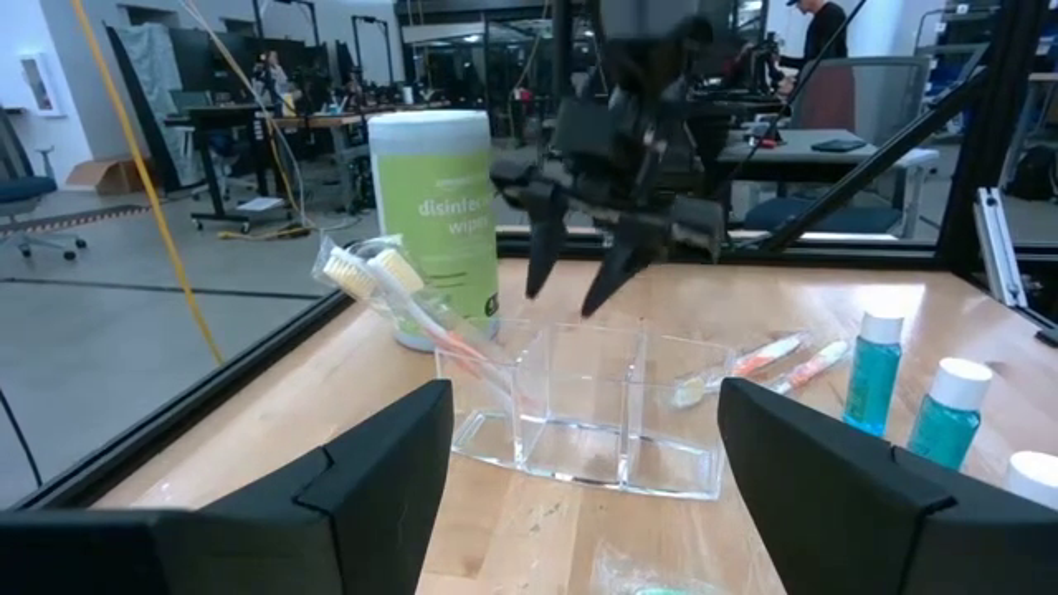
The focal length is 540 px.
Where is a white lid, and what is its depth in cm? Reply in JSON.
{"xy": [961, 380], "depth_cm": 26.6}
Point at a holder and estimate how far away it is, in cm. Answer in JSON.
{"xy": [567, 414], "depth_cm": 42.0}
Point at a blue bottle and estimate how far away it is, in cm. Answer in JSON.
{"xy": [949, 412], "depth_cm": 27.5}
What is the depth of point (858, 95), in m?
2.01
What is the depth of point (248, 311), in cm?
254.6
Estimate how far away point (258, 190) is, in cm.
418.2
